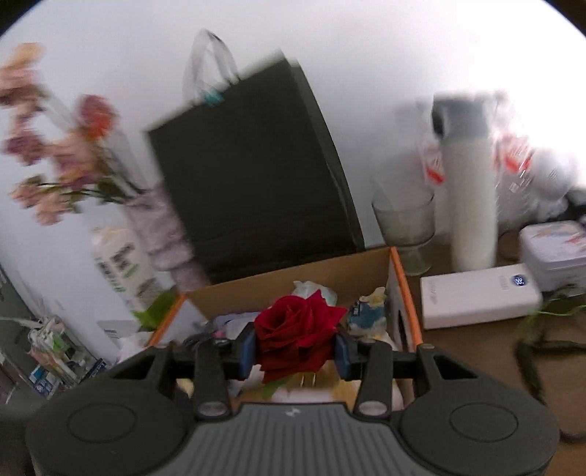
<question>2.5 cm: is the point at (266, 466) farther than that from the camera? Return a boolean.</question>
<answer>true</answer>
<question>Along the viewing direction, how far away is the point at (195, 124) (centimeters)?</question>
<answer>about 31.9 cm</answer>
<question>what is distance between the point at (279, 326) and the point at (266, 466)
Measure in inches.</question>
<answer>about 3.6 in</answer>
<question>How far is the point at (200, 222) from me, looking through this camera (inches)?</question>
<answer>about 15.6 in</answer>
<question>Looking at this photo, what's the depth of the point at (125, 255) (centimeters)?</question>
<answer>about 43.7 cm</answer>
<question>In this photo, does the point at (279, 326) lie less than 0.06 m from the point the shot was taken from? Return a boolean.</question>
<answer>false</answer>
